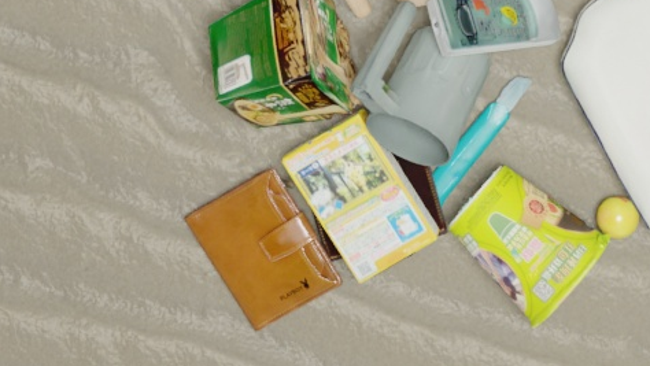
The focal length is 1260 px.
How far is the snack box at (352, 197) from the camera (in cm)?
117.3
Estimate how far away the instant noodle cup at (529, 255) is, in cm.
116.8
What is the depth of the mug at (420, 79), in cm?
113.5
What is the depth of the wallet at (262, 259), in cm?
119.6
